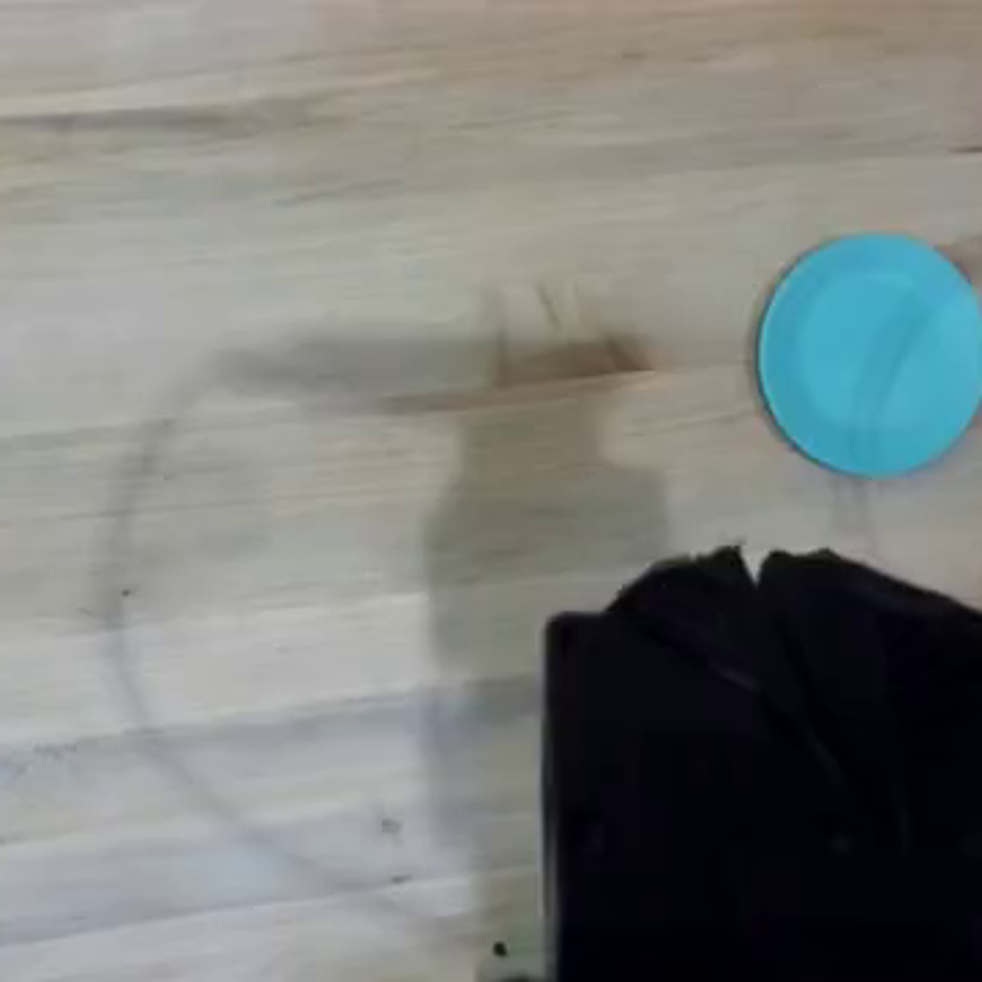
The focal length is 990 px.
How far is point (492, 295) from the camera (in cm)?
46.1
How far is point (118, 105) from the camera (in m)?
0.437
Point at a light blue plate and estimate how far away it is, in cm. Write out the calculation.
Position in the image: (871, 331)
Endpoints: (874, 235), (874, 475)
Span in pixels = 475 − 235 = 240 px
Physical span ≈ 11.5 cm
Depth = focal length × physical span ÷ span in pixels = 990 × 11.5 ÷ 240 = 47.4 cm
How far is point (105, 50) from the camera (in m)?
0.436
